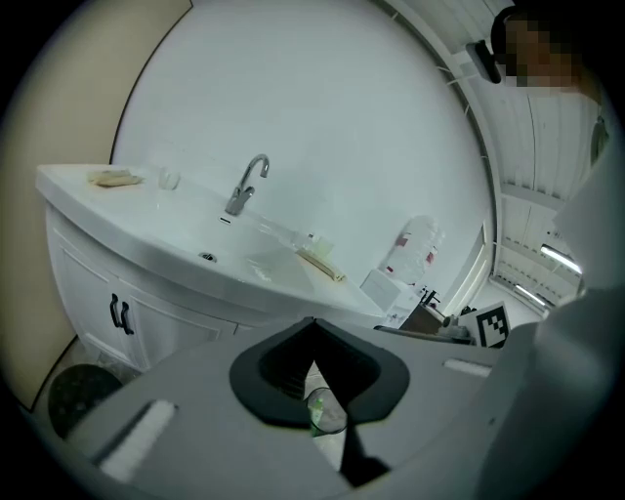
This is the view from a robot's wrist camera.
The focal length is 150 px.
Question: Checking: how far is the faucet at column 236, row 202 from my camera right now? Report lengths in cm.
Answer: approx. 51.2 cm

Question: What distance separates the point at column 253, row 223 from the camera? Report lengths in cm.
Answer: approx. 59.7 cm

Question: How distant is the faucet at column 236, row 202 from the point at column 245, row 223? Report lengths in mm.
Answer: approx. 91 mm

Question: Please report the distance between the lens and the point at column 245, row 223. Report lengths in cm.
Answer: approx. 56.7 cm

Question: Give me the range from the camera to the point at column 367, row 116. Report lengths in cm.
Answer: approx. 60.1 cm

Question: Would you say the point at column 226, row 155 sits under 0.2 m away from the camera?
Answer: no

